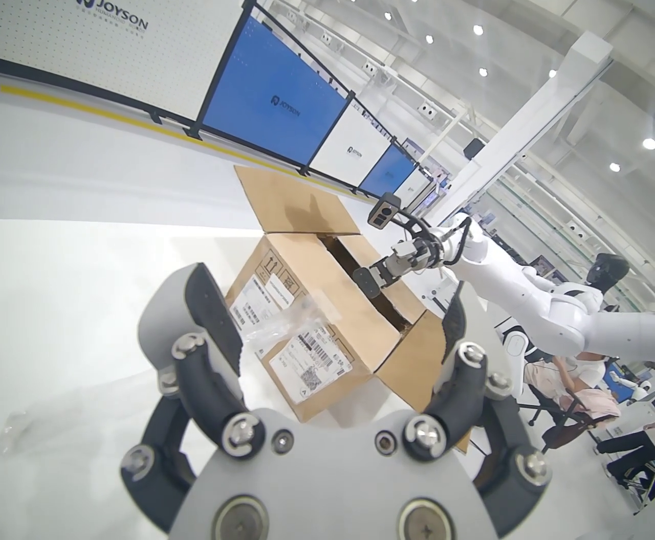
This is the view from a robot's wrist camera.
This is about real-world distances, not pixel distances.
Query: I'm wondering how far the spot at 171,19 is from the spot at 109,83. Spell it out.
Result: sixty-one centimetres
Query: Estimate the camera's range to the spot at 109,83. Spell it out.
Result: one hundred fifty-four centimetres
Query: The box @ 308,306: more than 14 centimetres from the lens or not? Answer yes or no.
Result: yes
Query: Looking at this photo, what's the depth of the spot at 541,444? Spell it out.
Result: two hundred fourteen centimetres
